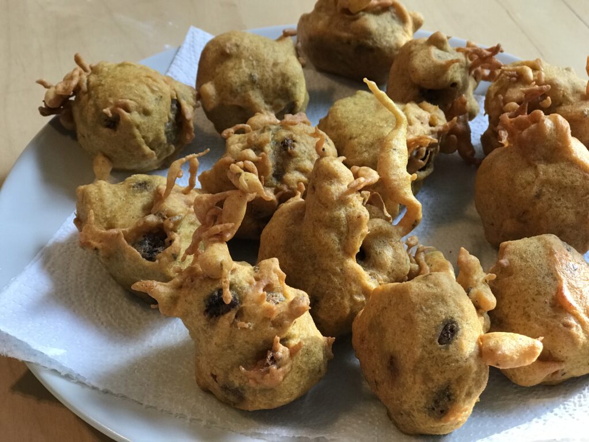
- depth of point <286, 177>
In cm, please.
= 34.0
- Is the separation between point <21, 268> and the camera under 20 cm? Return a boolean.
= false
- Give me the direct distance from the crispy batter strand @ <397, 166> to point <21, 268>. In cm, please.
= 14.1
